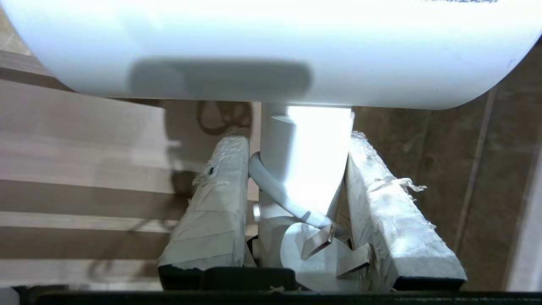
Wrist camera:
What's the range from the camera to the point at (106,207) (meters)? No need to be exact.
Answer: The camera is 0.39 meters from the point at (106,207).
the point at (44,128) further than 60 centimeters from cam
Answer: No
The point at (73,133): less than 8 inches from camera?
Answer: No
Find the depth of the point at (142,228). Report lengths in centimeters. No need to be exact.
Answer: Estimated at 37 centimeters.
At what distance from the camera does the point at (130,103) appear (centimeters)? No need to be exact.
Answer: I'd estimate 44 centimeters.
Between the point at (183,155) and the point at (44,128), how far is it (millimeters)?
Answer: About 209 millimeters apart.
